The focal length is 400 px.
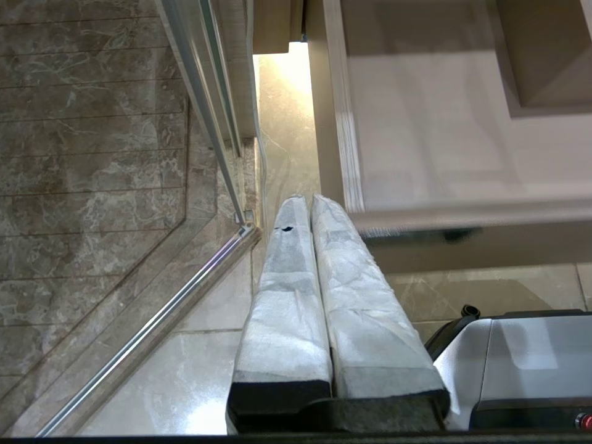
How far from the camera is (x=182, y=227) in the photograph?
0.560m

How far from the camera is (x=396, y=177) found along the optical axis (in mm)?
413

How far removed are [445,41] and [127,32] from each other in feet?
1.603

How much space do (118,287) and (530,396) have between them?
474mm

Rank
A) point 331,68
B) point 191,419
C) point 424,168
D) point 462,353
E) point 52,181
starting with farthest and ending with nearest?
point 52,181 → point 191,419 → point 424,168 → point 462,353 → point 331,68

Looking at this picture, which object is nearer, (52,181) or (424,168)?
(424,168)

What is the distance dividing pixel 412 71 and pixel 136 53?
1.439 feet

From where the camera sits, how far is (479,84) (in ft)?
1.466

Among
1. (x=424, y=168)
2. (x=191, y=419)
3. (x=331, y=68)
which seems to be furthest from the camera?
(x=191, y=419)

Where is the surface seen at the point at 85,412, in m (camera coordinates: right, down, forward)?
(-0.263, 0.238, 0.482)

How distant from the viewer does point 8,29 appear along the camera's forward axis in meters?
0.627

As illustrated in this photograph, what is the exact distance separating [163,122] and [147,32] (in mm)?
166

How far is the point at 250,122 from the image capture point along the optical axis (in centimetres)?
54.8

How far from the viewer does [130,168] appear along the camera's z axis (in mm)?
579

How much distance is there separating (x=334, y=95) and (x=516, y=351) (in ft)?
0.898

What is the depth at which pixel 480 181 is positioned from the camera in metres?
0.419

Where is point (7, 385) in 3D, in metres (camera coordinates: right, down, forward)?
(-0.363, 0.206, 0.482)

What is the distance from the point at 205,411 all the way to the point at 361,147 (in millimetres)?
375

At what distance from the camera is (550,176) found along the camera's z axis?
427 millimetres

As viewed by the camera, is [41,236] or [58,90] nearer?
[41,236]

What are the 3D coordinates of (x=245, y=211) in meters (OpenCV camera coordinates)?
(-0.073, -0.016, 0.563)

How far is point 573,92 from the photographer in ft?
1.331
